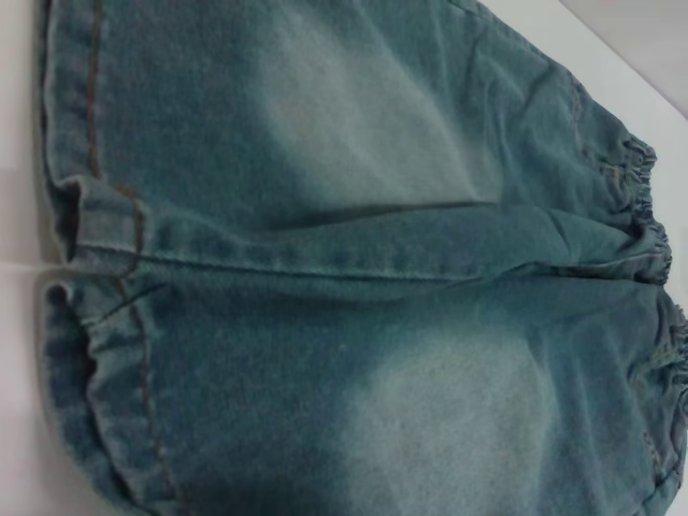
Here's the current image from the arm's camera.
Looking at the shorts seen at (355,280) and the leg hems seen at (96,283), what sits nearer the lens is the leg hems.
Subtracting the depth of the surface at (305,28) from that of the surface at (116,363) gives -10.0 centimeters.
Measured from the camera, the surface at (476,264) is 26.4 centimeters away.
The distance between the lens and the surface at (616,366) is 42.0 centimeters.
